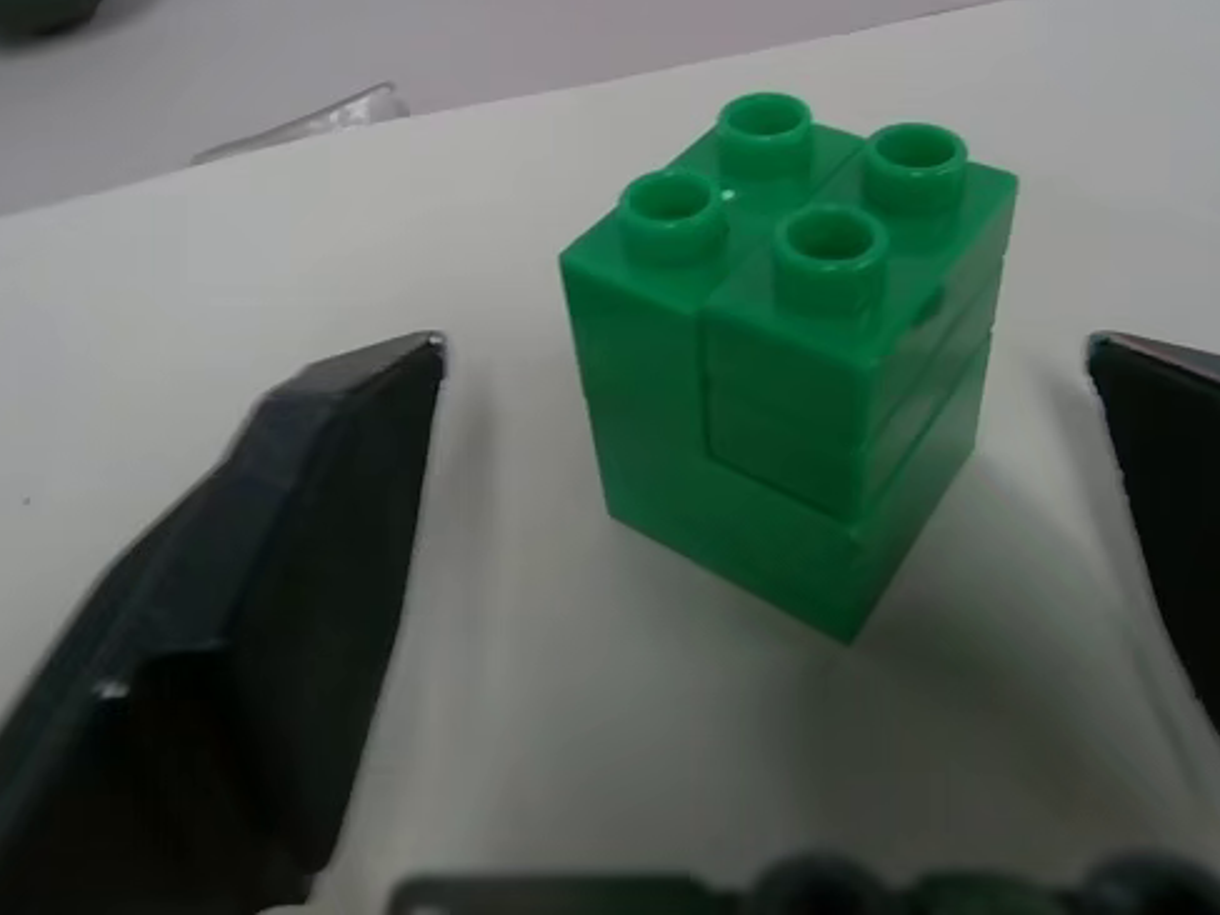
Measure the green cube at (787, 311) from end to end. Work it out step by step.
Actual size: about 4.8 cm
Endpoints: (661, 541), (891, 125)
Size in pixels = sqrt((891 - 661)^2 + (541 - 125)^2) = 475 px
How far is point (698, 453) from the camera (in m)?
0.09
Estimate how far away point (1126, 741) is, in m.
0.09
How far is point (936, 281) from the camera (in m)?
0.08
